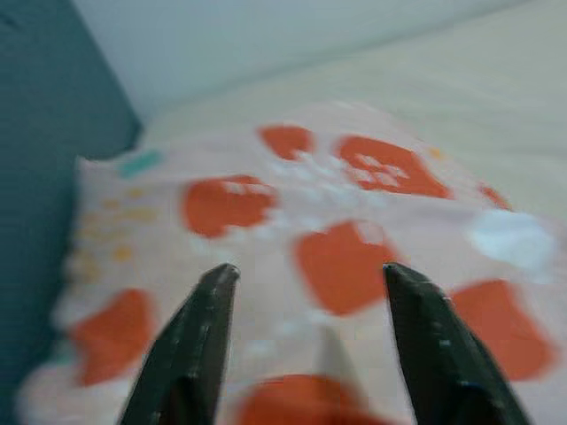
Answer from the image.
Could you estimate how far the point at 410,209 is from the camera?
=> Somewhere near 22.2 cm.
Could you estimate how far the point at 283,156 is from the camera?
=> Somewhere near 28.8 cm.
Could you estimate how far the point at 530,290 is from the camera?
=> Somewhere near 16.6 cm.
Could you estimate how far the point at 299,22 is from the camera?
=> Somewhere near 84.6 cm.
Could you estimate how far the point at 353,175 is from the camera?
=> Somewhere near 26.1 cm.
